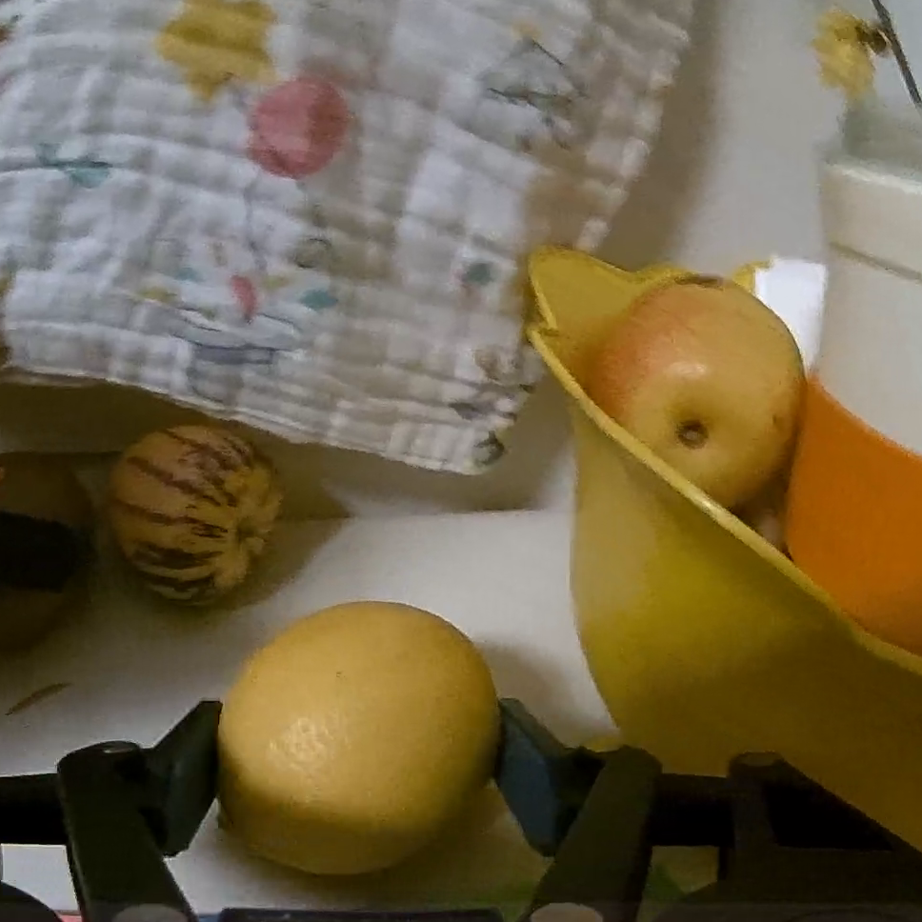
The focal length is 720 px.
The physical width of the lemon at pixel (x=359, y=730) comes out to 49 mm.
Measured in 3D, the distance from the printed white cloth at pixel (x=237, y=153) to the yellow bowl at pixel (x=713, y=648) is 149 mm.
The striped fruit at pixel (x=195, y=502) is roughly 49 mm across.
